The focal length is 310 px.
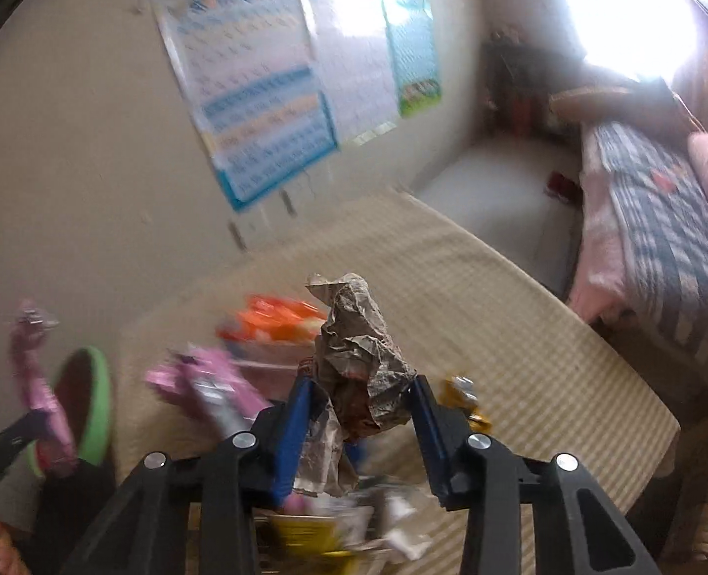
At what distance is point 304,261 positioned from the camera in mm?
404

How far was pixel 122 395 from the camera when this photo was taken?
29.6 centimetres

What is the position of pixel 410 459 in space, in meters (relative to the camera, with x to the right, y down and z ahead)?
(0.044, 0.133, 0.207)

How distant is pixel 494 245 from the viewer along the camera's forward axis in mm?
1053

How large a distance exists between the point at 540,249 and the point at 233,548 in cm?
120.7

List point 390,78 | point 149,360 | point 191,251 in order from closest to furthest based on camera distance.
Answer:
point 149,360 → point 191,251 → point 390,78

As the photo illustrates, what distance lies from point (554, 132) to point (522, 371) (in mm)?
2266

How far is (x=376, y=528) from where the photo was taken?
0.475ft

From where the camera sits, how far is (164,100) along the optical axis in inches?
17.32

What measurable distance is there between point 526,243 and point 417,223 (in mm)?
841

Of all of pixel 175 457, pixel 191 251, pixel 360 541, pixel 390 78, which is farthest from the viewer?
pixel 390 78

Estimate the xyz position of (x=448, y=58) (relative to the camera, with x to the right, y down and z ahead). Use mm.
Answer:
(476, -1203, 1189)

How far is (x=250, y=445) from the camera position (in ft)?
0.23

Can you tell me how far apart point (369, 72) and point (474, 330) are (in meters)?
0.97

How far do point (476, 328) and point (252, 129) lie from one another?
66.7cm

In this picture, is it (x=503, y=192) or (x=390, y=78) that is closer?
(x=390, y=78)

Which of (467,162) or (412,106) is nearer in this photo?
(412,106)

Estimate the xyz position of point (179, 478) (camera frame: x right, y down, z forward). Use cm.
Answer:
(-4.7, 5.0, 5.9)

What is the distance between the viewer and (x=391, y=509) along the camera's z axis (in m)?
0.15

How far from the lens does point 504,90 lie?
171.4 centimetres

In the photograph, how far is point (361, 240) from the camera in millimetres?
413

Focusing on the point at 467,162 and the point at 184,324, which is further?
the point at 467,162

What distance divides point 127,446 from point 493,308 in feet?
1.46
